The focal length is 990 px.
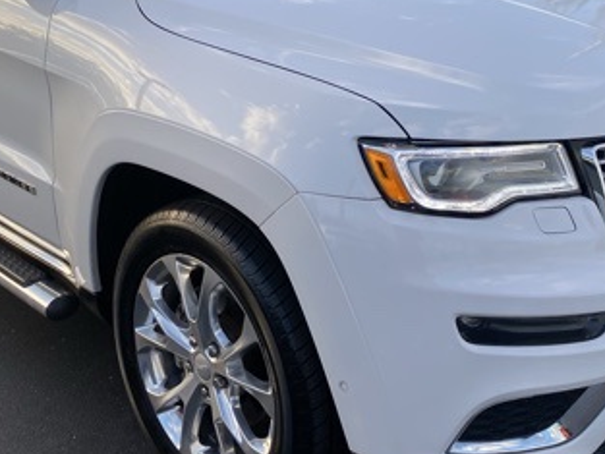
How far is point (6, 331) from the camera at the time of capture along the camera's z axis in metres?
3.72

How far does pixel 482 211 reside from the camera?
2.04 meters

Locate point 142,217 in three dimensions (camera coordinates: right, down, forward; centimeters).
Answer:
(-46, -3, 283)

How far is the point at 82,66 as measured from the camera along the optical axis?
269 centimetres

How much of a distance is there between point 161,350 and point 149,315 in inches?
4.1

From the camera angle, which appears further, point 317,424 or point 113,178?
point 113,178

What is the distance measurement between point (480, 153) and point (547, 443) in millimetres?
643

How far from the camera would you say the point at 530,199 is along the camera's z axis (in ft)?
6.75

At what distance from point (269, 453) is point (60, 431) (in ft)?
3.16

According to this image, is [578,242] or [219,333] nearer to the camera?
[578,242]

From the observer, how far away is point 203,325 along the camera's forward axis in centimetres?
256

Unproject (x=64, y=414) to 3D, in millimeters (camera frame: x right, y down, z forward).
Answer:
(-761, 598, 3191)

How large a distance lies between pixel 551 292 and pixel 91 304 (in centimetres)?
150

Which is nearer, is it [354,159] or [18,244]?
[354,159]

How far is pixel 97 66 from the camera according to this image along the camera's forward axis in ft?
8.66

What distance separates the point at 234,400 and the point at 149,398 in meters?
0.35

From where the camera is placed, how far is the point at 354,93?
6.94 feet

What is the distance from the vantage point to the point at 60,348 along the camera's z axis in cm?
360

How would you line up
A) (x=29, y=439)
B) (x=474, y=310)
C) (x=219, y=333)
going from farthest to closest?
(x=29, y=439) > (x=219, y=333) > (x=474, y=310)

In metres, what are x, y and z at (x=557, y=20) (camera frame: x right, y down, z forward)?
(0.66, -0.54, 2.55)

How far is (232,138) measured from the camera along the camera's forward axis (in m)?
2.23

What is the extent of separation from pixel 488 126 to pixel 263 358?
77 centimetres

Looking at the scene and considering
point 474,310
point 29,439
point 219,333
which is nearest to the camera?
point 474,310
